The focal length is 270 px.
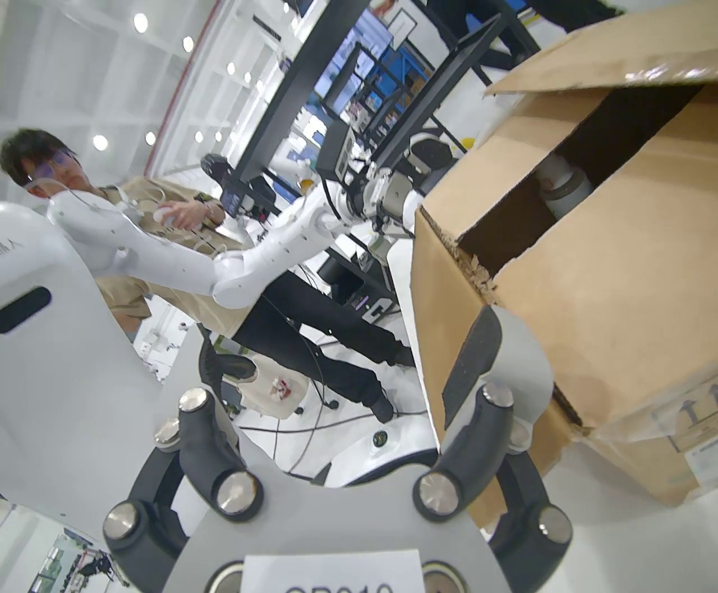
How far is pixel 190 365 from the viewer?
0.306ft

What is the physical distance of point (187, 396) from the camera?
0.080 metres

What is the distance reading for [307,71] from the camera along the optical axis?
71.7 cm

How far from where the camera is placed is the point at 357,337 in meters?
1.131

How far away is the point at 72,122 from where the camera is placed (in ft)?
12.357

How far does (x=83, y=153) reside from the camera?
13.757 feet

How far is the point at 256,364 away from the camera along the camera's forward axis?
1449 mm

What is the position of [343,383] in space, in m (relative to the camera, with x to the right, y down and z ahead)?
(-0.024, 0.329, 1.053)

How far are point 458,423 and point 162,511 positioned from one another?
83 millimetres

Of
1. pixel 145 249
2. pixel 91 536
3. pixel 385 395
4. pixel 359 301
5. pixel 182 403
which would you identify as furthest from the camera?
pixel 359 301

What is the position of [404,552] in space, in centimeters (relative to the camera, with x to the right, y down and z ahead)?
(1.0, 4.7, 4.9)

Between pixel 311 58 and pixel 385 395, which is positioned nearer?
pixel 311 58

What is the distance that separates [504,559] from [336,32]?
103.5 centimetres

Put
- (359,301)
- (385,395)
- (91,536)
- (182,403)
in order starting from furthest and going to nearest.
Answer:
(359,301), (385,395), (91,536), (182,403)

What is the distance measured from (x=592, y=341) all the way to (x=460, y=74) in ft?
2.664

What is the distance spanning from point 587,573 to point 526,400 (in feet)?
0.720

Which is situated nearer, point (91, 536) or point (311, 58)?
point (91, 536)

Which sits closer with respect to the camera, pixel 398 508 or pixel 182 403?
pixel 398 508

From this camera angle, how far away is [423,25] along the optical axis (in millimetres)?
2899

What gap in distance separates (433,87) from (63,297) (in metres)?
0.989

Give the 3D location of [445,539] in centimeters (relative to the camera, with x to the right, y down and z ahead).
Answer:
(1.9, 4.7, 5.2)

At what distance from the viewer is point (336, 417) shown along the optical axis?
1509 millimetres

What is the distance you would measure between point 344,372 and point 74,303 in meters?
0.855
